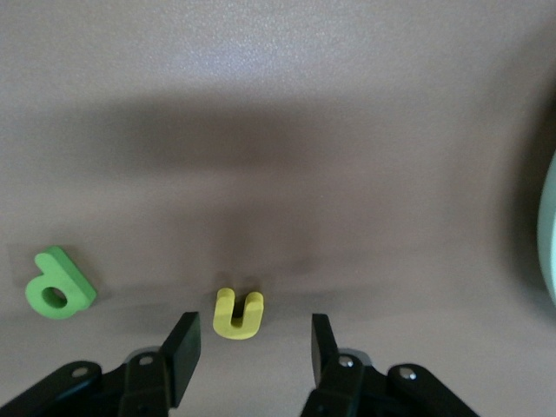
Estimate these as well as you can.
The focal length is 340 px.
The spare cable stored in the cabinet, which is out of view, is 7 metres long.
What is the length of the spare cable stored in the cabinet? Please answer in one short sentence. The spare cable is 7 metres long.
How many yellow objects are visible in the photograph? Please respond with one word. One
Quick one: depth of the dark green letter located at (x=59, y=284) (inches)? Just the number. 5.9
Tell me how far into the scene the spot at pixel (x=102, y=48) sits, measured from the camera. (Unit: inches) Just the number. 5.0
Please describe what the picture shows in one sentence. The picture shows a green character-shaped piece and a yellow U-shaped piece on a pale surface, with two black gripper fingers at the bottom and part of a pale green rounded object at the right edge.
From this vantage point, how far off is the spot at pixel (x=254, y=357) (inches)? Just the number. 7.1
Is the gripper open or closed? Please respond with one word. Open
